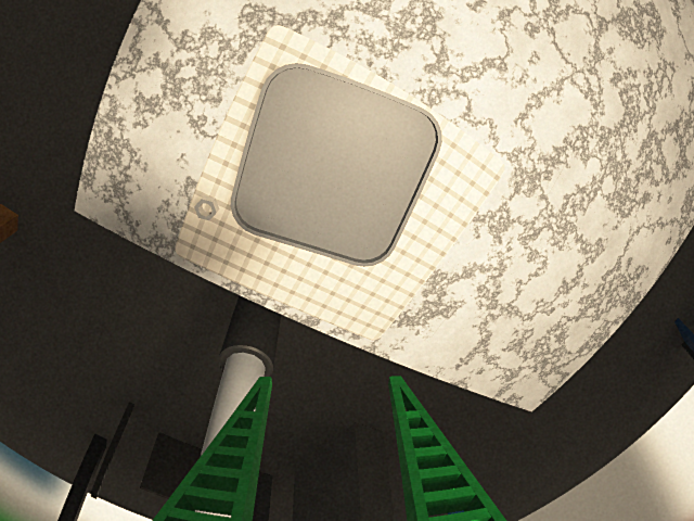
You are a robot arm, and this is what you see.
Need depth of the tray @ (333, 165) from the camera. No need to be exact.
0.4 m

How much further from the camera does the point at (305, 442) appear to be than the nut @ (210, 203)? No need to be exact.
1.4 m

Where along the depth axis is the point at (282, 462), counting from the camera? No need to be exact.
1.9 m

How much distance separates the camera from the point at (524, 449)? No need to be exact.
2.1 m

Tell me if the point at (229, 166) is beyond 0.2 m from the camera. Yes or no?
yes

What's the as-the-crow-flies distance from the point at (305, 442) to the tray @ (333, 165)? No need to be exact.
1.8 m

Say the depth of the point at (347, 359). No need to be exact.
1.5 m

